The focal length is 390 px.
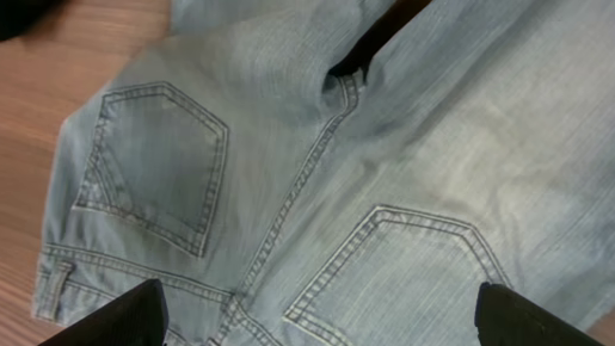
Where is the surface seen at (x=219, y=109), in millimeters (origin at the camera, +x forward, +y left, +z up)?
(331, 74, 54)

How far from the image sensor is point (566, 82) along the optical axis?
0.257 meters

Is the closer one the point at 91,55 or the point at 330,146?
the point at 330,146

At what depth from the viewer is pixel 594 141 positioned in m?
0.250

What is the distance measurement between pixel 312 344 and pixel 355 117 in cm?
17.6

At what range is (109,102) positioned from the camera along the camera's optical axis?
0.363 meters

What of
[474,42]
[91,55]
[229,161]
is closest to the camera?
[474,42]

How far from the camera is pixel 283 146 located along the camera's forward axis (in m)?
0.313

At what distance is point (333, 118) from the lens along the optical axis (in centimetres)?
30.2

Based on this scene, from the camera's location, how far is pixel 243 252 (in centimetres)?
31.7

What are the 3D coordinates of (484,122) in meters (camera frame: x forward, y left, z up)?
(0.271, -0.128, 0.037)

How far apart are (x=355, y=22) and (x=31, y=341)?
0.403 m

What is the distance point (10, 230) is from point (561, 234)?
47.4 centimetres

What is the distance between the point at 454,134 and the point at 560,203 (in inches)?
3.35

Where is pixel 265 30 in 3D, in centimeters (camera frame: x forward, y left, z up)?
(32.3, 3.5, 12.0)

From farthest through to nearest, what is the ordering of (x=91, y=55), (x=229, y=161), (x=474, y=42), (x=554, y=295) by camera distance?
1. (x=91, y=55)
2. (x=229, y=161)
3. (x=474, y=42)
4. (x=554, y=295)

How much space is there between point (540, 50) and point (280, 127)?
201 millimetres

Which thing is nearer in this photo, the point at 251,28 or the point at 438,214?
the point at 438,214

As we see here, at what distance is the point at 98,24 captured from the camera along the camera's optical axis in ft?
1.221

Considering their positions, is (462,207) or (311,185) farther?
(311,185)

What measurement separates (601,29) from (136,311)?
32.1cm

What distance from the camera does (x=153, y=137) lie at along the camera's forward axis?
0.347 m

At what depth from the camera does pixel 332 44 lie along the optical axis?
305mm
